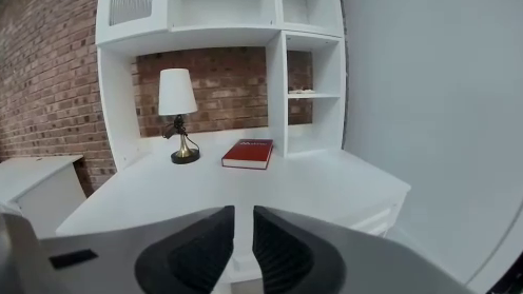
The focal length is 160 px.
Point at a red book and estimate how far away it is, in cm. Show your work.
Position in the image: (248, 153)
Endpoints: (225, 154), (270, 154)
Span in pixels = 270 - 225 = 45 px
Physical span ≈ 18.3 cm
Depth = focal length · physical span / span in pixels = 160 · 18.3 / 45 = 65.1 cm
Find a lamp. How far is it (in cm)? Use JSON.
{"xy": [177, 113], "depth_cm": 57.4}
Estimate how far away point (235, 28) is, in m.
0.528
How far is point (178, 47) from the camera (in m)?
0.687
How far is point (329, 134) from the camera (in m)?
0.734
